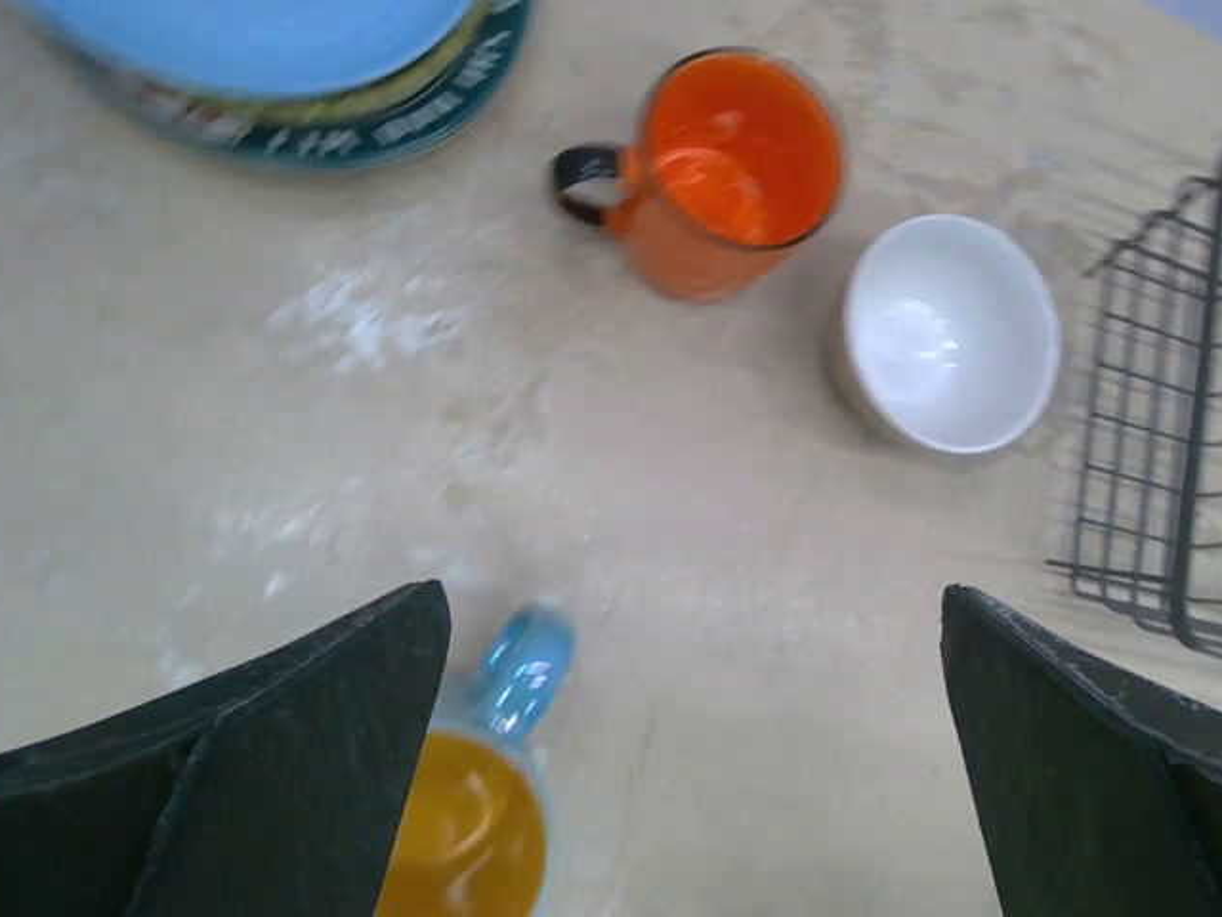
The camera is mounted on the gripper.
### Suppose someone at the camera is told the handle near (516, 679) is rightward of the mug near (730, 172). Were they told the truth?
no

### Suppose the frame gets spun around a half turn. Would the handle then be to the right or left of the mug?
right

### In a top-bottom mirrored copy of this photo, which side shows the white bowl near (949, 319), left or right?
right

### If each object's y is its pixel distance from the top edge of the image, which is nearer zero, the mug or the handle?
the mug

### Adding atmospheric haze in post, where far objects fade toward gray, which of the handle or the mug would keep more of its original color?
the handle

